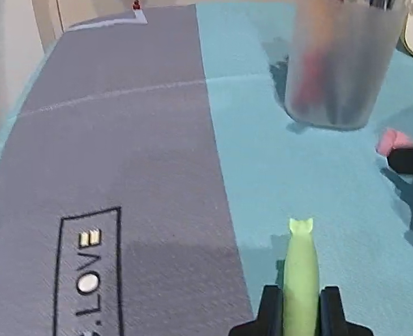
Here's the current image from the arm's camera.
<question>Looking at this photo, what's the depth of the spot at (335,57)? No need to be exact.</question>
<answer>191 millimeters</answer>
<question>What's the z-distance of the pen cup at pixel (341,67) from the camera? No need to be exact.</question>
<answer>194 millimeters</answer>
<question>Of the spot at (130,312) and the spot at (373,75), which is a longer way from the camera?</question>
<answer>the spot at (373,75)</answer>
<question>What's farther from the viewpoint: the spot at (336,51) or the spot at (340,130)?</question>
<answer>the spot at (340,130)</answer>
